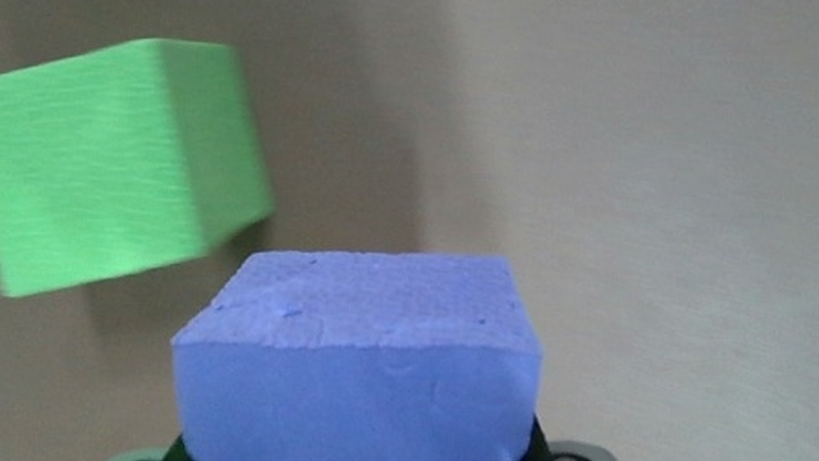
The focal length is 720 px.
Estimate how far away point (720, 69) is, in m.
0.23
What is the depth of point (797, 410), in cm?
23.3
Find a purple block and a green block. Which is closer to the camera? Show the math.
Purple block: pixel (358, 388), depth ≈ 10.9 cm
Green block: pixel (115, 165), depth ≈ 19.3 cm
Depths: 10.9 < 19.3
Closer to the camera: purple block
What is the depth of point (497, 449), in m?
0.11
